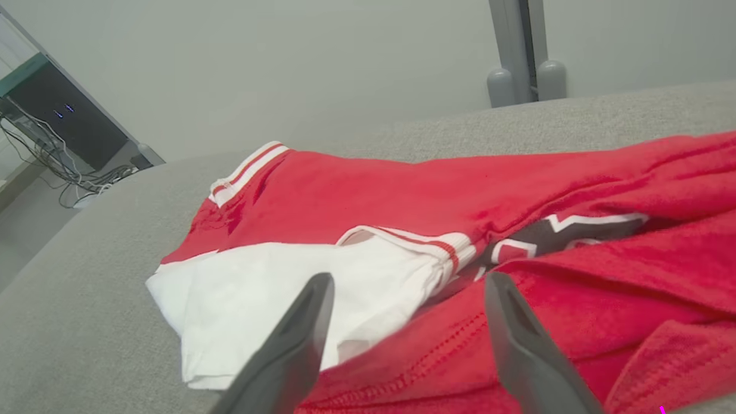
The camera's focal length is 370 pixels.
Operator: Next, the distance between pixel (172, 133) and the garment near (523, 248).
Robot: 39.9 in
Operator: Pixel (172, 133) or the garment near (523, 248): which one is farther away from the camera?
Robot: Pixel (172, 133)
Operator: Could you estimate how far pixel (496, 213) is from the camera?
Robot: 5.9 in
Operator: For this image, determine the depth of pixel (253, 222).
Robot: 9.2 in
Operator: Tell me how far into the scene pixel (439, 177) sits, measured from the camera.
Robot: 8.6 in
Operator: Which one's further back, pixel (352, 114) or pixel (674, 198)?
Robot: Pixel (352, 114)
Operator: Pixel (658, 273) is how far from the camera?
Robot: 4.1 in
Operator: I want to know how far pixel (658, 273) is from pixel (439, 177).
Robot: 5.0 in
